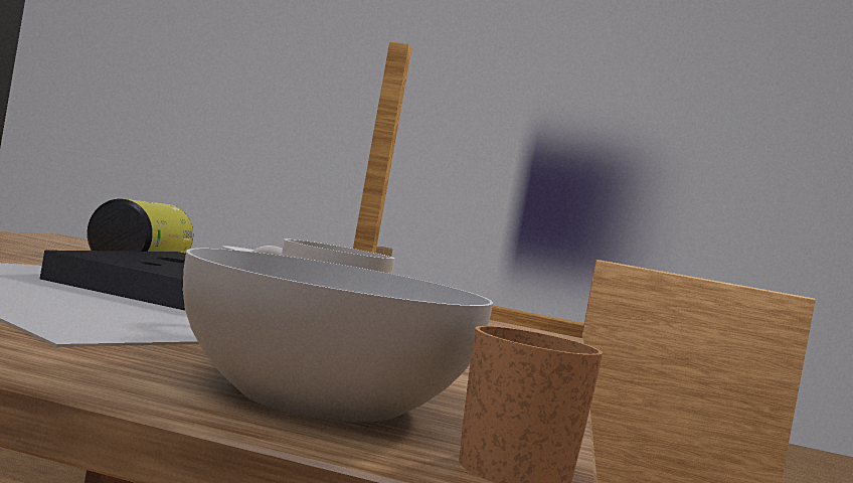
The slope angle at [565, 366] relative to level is 88 degrees.
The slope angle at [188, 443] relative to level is 90 degrees.
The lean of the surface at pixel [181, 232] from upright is 13 degrees.
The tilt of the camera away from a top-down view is 89 degrees.
